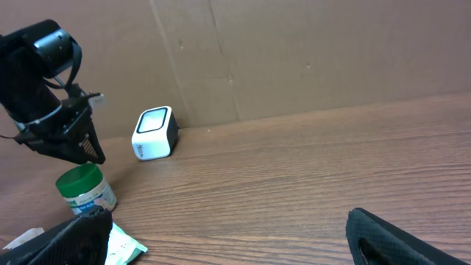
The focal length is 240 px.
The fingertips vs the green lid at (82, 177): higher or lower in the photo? In the photo, the fingertips appear lower than the green lid at (82, 177).
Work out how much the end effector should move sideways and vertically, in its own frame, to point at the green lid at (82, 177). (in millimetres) It's 241 mm to the left and 152 mm down.
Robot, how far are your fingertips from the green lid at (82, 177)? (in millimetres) 372 mm, roughly.
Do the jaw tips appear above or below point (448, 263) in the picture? The jaw tips appear above point (448, 263) in the picture.
